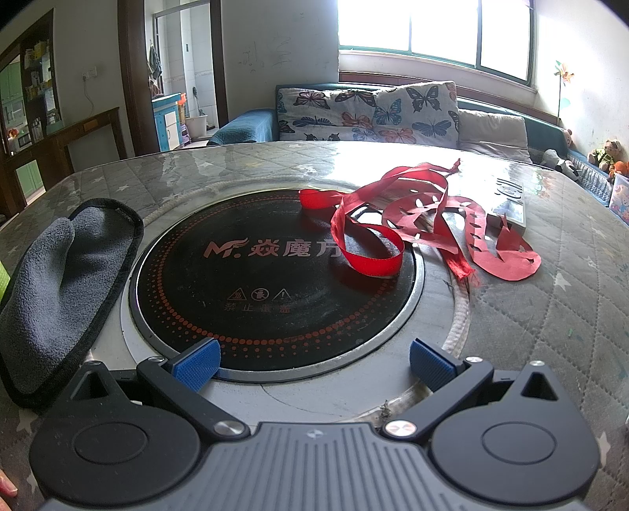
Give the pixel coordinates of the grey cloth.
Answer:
(59, 295)

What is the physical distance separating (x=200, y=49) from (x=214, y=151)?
4.325 meters

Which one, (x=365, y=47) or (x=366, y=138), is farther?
(x=365, y=47)

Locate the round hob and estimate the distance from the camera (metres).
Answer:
[252,275], 0.219 metres

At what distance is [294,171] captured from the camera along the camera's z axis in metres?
0.379

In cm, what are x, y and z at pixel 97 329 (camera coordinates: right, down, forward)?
(-15.5, 3.9, 16.5)

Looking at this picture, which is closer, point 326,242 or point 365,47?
point 326,242

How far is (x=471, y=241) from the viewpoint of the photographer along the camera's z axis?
24.1 centimetres

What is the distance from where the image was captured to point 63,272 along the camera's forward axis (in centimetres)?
19.5

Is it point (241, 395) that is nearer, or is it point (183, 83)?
point (241, 395)

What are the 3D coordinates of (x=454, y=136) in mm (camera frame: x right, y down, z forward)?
(904, -892, 1615)

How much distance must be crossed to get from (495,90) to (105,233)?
3.235 metres

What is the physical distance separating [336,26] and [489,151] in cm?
131.7

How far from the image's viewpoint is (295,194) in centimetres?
32.4

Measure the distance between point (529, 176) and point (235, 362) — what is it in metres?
0.570

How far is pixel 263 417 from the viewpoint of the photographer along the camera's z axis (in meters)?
0.134

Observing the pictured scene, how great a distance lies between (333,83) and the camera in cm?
169.8

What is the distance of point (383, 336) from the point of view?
6.81 inches

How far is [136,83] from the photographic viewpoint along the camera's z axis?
1.670m
